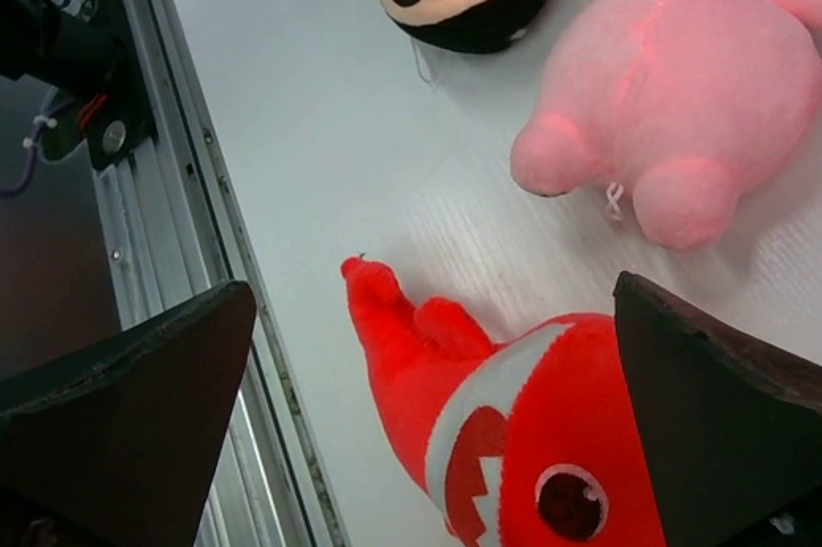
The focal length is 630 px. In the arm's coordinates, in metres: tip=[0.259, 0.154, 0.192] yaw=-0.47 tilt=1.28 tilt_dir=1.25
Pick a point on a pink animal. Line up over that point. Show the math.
Pink animal: pixel (684, 80)
Spot straight below the gripper: (546, 342)
Gap right in the picture ≈ 0.058 m
Gap up in the picture ≈ 0.094 m
Picture right, in the arm's axes = (cos(yaw), sin(yaw)) = (cos(-0.47), sin(-0.47)) = (0.892, -0.453)
Picture up, in the arm's axes = (-sin(yaw), cos(yaw)) = (0.453, 0.892)
Move = gap right × picture right + gap up × picture up = 0.058 × (0.892, -0.453) + 0.094 × (0.453, 0.892) = (0.094, 0.058) m
New position = tip + move = (0.259, 0.154) + (0.094, 0.058) = (0.353, 0.212) m
Length of the move = √(0.094² + 0.058²) = 0.110 m
Lined up already (within 0.02 m)? 0.110 ≥ 0.02, so no
